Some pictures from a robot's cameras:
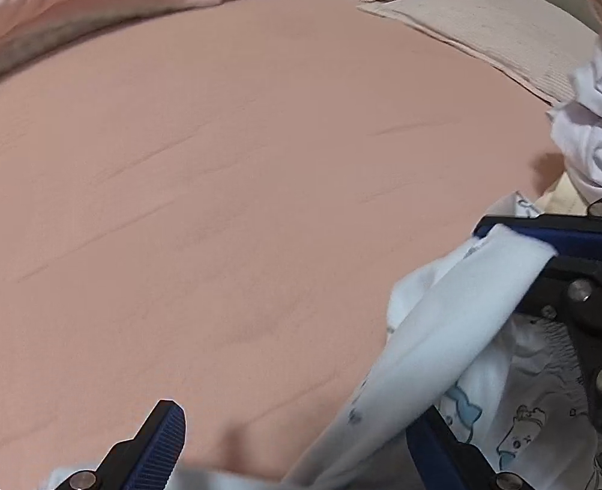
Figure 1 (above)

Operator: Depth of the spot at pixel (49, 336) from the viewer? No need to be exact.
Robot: 15 centimeters
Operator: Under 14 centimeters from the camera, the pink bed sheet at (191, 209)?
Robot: no
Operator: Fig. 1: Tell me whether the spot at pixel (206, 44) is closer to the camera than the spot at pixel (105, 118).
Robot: no
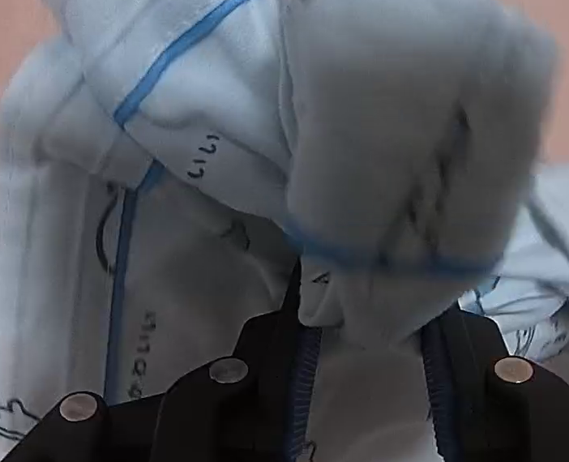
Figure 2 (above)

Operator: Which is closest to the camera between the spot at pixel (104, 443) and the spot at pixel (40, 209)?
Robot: the spot at pixel (104, 443)
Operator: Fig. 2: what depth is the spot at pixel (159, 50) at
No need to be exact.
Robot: 9 centimeters
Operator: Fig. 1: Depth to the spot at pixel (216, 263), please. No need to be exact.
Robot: 18 centimeters
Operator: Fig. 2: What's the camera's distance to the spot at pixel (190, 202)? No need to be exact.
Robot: 11 centimeters
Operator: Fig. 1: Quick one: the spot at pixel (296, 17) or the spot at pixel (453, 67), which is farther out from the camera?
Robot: the spot at pixel (296, 17)
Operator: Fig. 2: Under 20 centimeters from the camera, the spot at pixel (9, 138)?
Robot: yes
